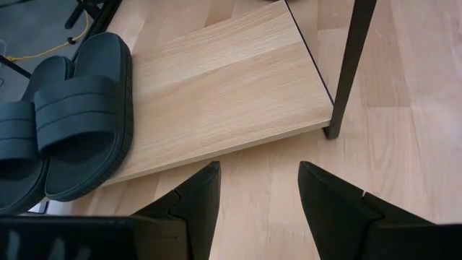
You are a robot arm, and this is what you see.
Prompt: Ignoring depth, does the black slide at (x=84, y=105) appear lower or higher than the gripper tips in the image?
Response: higher

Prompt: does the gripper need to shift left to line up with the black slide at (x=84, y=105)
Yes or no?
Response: yes

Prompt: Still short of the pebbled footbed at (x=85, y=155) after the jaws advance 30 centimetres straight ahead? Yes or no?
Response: no

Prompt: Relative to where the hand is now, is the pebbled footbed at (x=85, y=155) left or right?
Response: left

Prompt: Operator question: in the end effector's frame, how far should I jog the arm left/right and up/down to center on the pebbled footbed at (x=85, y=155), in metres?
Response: left: 0.171, then down: 0.055

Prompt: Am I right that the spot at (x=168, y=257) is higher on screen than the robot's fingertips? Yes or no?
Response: no

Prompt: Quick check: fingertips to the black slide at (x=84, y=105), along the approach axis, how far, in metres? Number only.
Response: 0.144

